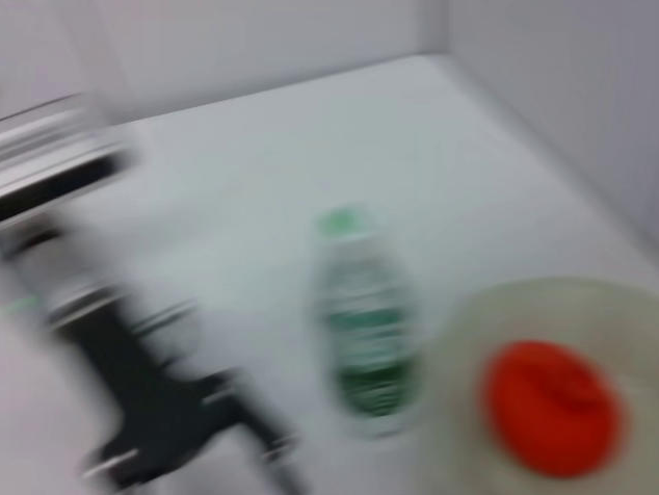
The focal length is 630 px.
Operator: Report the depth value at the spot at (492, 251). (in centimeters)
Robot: It's about 55.6 cm away.
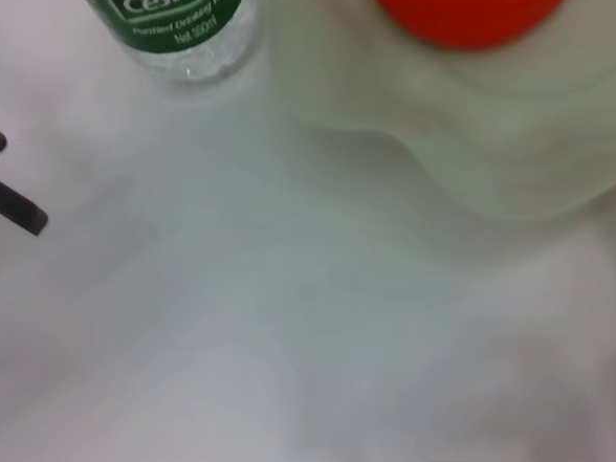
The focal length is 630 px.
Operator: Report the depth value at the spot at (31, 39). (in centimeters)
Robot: It's about 29.3 cm away.
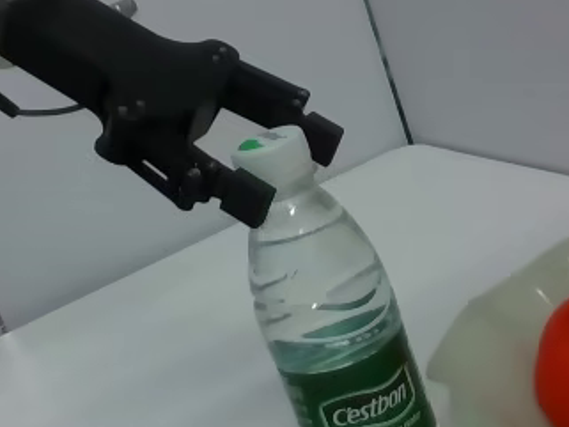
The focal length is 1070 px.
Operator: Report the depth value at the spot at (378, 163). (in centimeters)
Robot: It's about 97.6 cm away.
